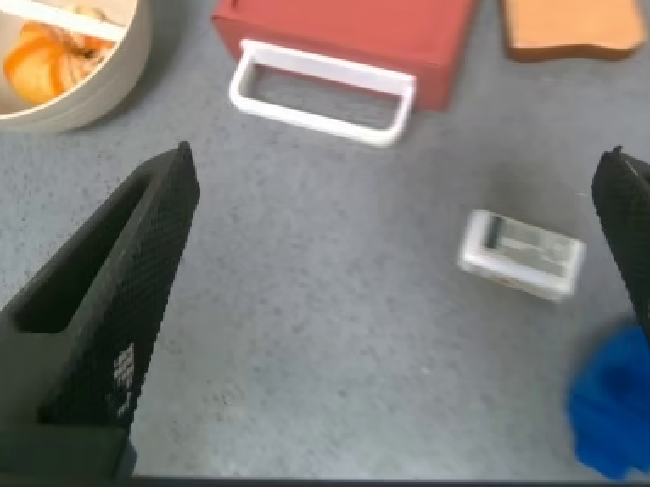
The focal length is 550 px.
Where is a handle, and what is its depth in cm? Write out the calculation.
Pixel: (294, 61)
Endpoints: (312, 130), (330, 59)
Span in pixels = sqrt((330 - 312)^2 + (130 - 59)^2) = 73 px
Physical span ≈ 5.9 cm
Depth = focal length * physical span / span in pixels = 550 * 5.9 / 73 = 44.5 cm
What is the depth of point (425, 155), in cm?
46.5
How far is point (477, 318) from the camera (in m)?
0.417
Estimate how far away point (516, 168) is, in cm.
45.3
